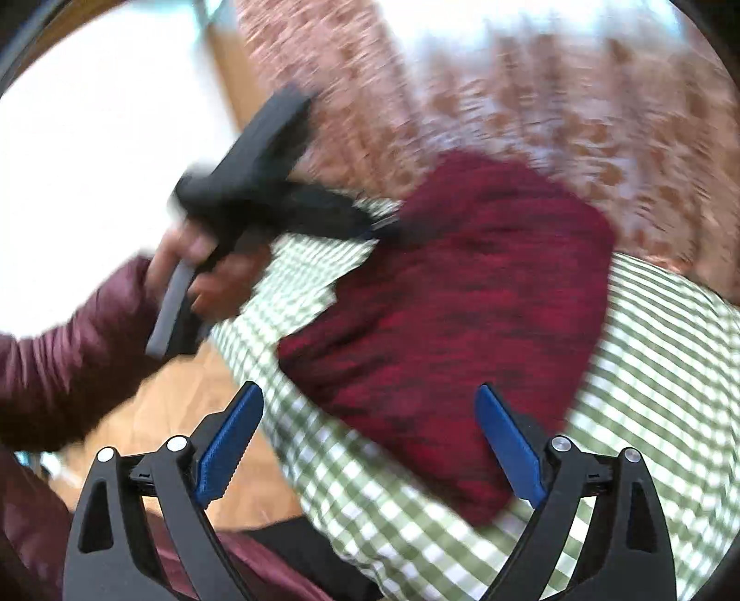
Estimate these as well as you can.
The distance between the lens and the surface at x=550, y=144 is 15.0in.
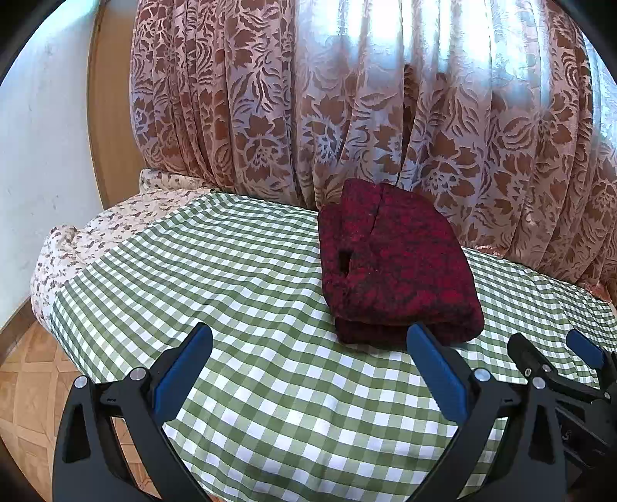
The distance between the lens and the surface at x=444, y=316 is 8.5in.
